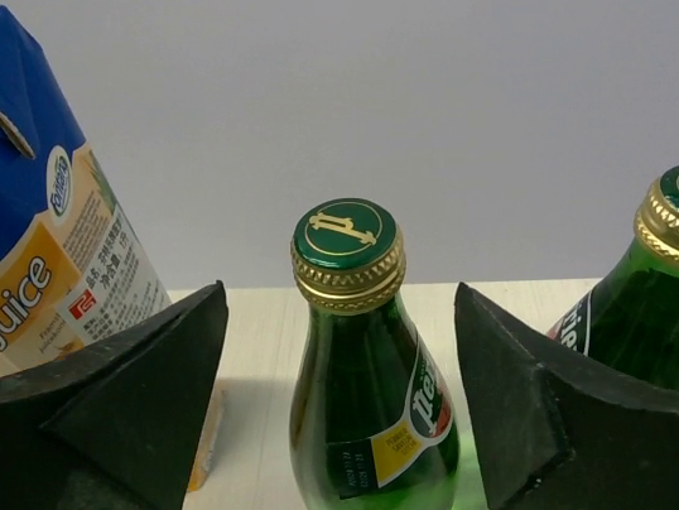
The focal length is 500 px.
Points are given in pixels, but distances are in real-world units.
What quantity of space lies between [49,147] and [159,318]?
72 millimetres

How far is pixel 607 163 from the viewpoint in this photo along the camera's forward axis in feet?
1.62

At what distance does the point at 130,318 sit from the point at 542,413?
0.511ft

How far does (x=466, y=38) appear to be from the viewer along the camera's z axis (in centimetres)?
41.3

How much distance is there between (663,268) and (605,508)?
0.08 m

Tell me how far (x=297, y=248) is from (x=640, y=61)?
44.1cm

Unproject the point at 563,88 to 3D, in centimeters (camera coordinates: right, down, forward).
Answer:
(20.5, -15.2, 44.0)

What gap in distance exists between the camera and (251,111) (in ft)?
1.57

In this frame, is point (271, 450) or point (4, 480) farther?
point (271, 450)

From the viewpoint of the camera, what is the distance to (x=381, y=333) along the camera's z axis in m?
0.13

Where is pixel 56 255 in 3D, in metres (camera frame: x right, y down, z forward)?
(-0.085, 0.000, 0.151)

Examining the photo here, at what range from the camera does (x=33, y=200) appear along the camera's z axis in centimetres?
14.0

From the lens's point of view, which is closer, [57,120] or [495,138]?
[57,120]

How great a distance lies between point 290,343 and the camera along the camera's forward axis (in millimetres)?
320

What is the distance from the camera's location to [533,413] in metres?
0.08

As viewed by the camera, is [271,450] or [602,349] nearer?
[602,349]

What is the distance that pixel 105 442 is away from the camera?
84mm

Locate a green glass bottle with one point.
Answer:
[365, 415]
